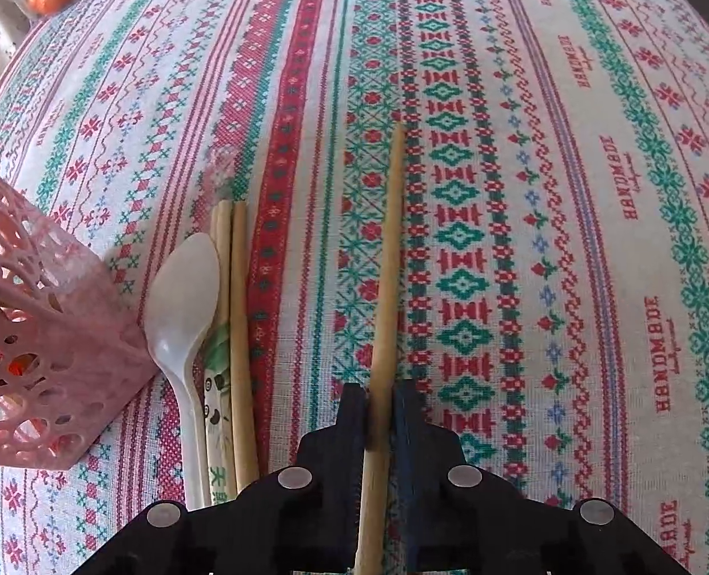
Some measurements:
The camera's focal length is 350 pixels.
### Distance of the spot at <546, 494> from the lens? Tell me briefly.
The camera sees the spot at <546, 494> at a depth of 10.7 cm.

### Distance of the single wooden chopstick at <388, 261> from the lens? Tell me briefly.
The camera sees the single wooden chopstick at <388, 261> at a depth of 14.2 cm.

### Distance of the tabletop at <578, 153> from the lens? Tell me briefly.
The camera sees the tabletop at <578, 153> at a depth of 14.7 cm.

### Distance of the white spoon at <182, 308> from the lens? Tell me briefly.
The camera sees the white spoon at <182, 308> at a depth of 13.6 cm.

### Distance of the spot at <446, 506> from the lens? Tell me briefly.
The camera sees the spot at <446, 506> at a depth of 7.3 cm.

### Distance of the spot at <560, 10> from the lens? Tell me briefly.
The camera sees the spot at <560, 10> at a depth of 18.0 cm.

